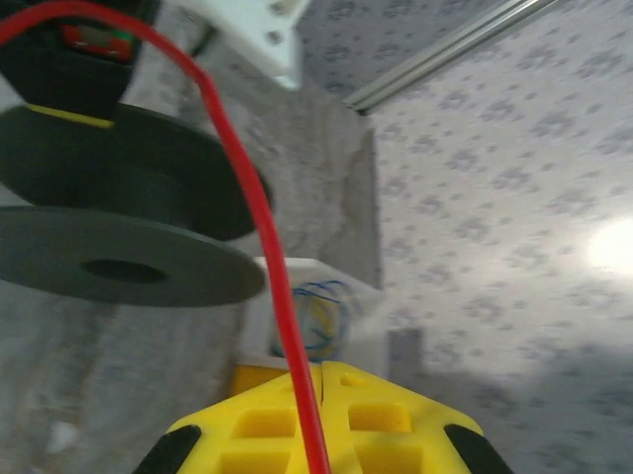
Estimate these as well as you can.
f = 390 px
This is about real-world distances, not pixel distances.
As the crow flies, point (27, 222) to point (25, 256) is 5 centimeters.
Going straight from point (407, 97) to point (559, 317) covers 46 centimeters.
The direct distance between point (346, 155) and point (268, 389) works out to 62 centimeters.
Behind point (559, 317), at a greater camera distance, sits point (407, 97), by 26 centimeters.
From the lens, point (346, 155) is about 67 centimeters away.
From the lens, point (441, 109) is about 66 centimeters away.
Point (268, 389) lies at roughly 8 centimeters from the camera.
